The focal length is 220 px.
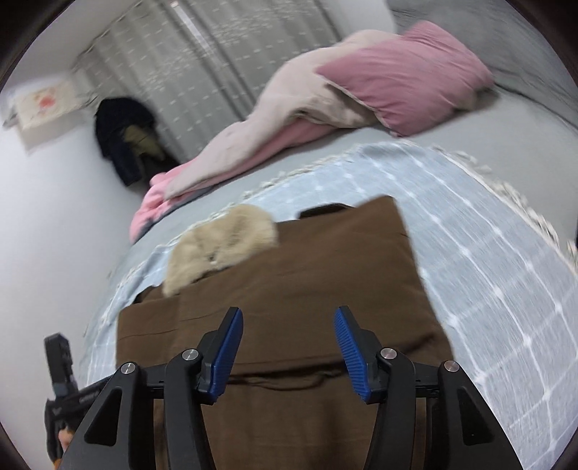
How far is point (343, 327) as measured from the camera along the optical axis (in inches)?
4.05

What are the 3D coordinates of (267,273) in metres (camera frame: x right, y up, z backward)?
(-0.032, -0.029, -0.302)

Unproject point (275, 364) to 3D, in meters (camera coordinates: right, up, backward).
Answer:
(-0.016, -0.120, -0.217)

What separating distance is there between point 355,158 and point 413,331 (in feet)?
1.387

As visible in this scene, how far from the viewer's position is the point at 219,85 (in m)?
1.538

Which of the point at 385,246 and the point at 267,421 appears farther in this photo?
the point at 385,246

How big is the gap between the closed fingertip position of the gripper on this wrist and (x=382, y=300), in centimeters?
12.1

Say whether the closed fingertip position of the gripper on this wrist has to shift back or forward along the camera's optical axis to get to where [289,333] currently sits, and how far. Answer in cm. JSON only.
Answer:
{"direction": "forward", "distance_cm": 10.1}

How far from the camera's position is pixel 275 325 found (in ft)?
0.790

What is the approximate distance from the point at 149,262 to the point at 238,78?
1.855m

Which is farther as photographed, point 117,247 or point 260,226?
point 117,247

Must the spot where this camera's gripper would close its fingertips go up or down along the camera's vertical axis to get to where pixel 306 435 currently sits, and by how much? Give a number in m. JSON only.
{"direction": "down", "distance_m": 0.137}

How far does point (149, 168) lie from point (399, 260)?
2.294 meters

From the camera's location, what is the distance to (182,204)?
825mm

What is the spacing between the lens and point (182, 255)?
425 mm

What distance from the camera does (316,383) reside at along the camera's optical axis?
19.3 cm

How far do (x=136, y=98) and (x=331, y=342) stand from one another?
2586mm

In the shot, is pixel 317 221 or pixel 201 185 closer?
pixel 317 221

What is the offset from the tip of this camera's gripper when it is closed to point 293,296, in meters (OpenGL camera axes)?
(0.002, -0.014, -0.127)

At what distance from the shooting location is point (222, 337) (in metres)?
0.089

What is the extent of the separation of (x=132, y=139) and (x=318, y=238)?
2.191 meters

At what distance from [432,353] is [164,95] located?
97.96 inches

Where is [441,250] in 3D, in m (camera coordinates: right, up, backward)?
(0.193, 0.003, -0.238)

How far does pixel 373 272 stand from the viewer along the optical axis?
23.1 cm

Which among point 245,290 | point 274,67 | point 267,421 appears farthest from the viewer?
point 274,67

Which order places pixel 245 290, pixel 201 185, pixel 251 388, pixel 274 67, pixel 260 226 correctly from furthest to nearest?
pixel 274 67
pixel 201 185
pixel 260 226
pixel 245 290
pixel 251 388

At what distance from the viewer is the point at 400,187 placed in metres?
0.346
